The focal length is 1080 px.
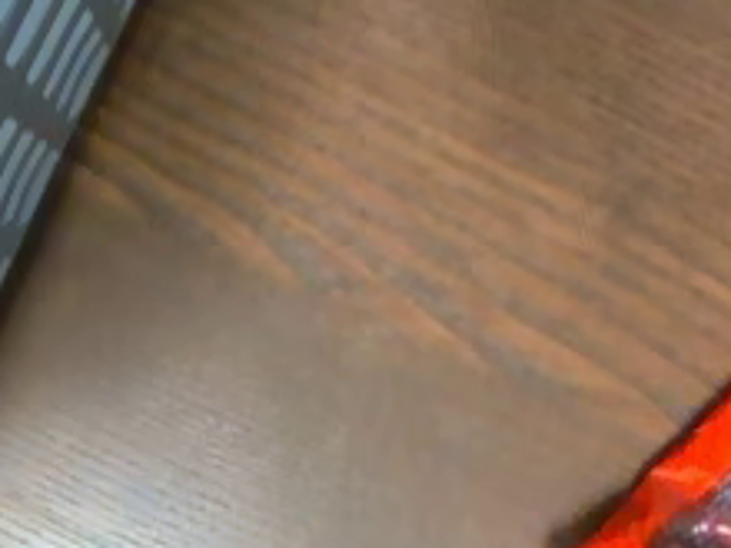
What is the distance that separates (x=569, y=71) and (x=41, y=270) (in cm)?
20.1

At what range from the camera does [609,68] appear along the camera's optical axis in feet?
1.27

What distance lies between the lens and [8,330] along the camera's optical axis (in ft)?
1.24

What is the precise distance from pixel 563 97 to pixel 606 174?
32 mm

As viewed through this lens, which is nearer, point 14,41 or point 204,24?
point 14,41

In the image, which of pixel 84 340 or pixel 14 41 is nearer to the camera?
pixel 14 41

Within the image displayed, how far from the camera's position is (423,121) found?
0.39 meters

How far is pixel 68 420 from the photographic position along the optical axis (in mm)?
378

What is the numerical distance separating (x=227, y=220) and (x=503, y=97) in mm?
108

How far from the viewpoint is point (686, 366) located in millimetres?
382

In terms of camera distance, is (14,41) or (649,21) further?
(649,21)

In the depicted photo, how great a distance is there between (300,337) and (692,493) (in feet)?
0.47

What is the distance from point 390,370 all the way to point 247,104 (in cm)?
10.7

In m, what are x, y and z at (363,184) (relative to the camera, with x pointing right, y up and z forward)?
(-0.001, 0.032, 0.384)

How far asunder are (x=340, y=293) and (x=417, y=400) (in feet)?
0.15

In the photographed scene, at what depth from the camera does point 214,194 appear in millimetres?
383

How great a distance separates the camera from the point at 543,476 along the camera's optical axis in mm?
379

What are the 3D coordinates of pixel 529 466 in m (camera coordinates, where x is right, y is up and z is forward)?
(0.057, -0.066, 0.380)

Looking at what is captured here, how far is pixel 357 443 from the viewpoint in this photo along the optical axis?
37.9 cm

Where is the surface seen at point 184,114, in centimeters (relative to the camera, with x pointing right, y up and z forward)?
(-6.5, 5.7, 38.4)

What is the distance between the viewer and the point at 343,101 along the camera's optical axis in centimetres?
38.5
